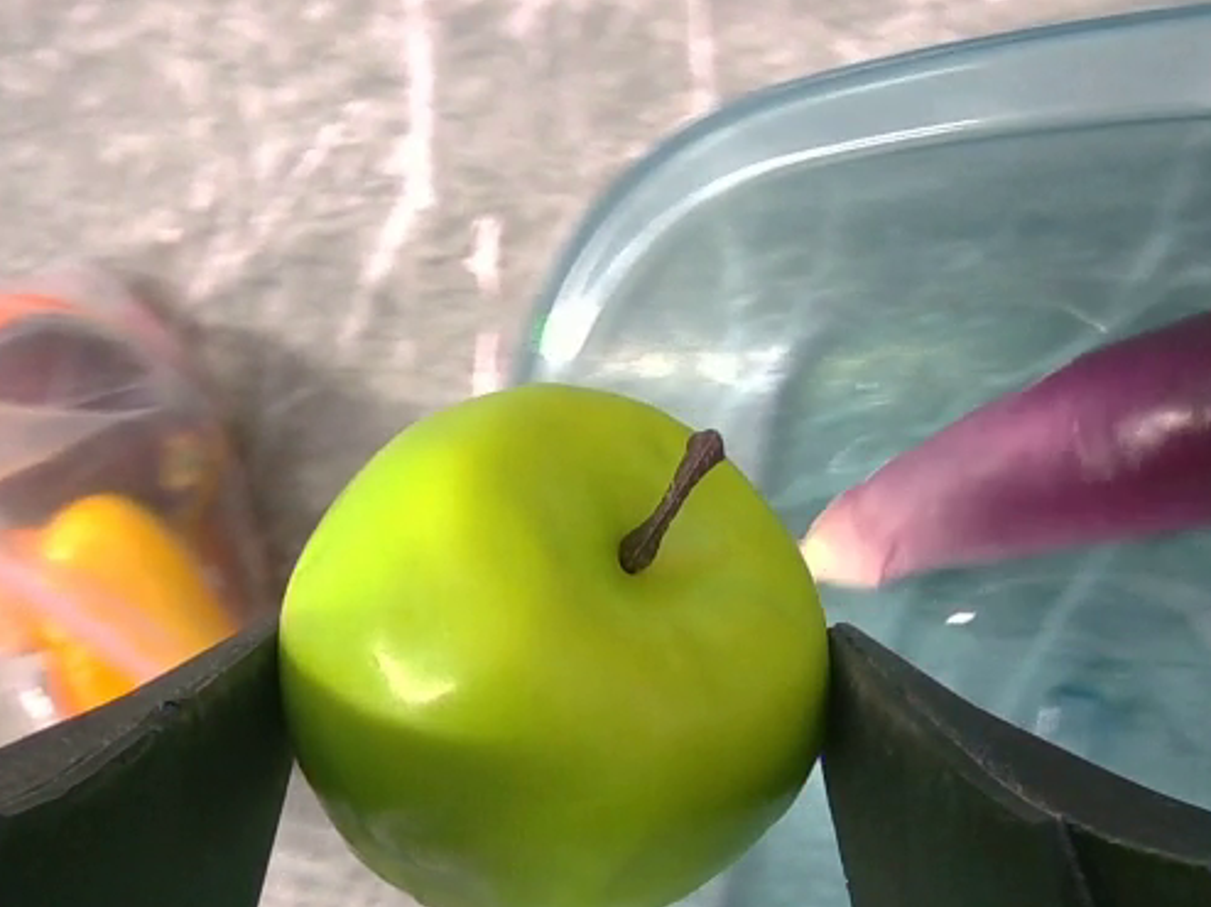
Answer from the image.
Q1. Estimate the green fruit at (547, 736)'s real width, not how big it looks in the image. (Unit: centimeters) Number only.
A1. 7.1

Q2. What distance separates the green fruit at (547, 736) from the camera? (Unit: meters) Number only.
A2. 0.108

